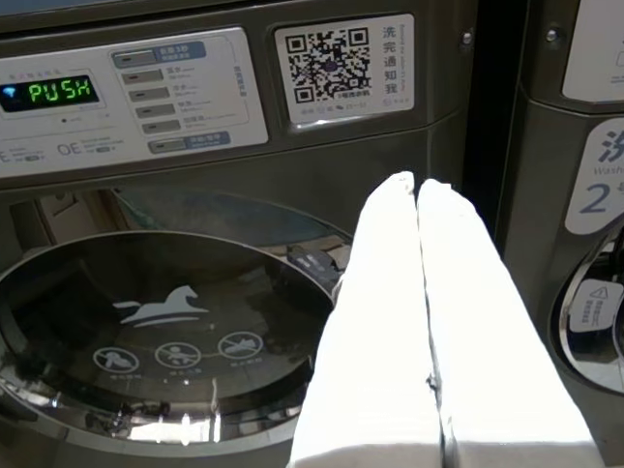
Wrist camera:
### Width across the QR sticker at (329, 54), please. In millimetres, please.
60 mm

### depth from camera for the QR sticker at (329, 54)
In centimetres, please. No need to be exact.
47 cm

